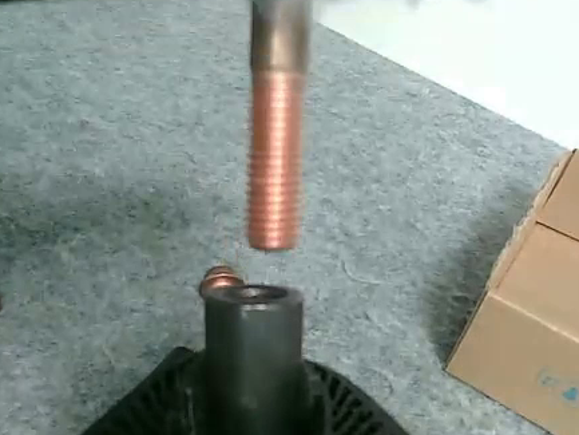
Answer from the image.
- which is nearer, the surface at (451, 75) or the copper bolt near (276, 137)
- The copper bolt near (276, 137).
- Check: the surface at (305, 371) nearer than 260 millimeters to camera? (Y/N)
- Y.
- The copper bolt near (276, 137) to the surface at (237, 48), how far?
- 402 millimeters.
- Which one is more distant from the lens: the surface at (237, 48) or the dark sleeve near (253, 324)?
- The surface at (237, 48).
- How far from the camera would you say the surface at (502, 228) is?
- 360 millimeters.
